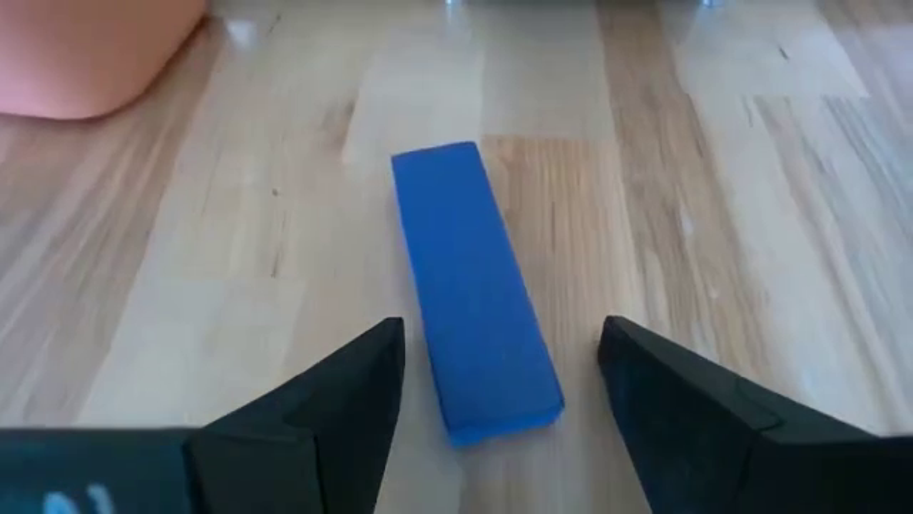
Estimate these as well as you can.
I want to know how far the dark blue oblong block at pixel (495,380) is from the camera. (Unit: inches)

Depth: 4 inches.

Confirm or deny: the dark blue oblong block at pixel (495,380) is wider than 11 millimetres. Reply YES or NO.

YES

